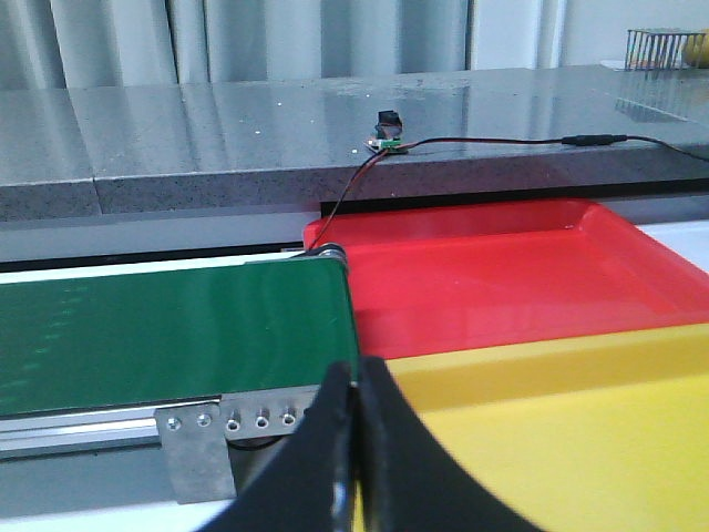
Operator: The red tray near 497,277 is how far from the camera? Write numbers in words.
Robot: Five hundred twenty-six millimetres
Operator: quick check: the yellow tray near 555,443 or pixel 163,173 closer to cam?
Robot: The yellow tray near 555,443
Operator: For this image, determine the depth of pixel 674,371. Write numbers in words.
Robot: Three hundred eighty-three millimetres
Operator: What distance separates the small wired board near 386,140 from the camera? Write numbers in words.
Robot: Five hundred eighty-eight millimetres
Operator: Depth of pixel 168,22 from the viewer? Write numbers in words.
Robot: One thousand sixty-six millimetres
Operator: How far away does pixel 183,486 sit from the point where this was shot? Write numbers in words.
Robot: Three hundred five millimetres
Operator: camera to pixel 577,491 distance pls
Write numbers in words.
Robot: Three hundred six millimetres
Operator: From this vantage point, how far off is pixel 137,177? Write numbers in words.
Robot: Five hundred forty millimetres
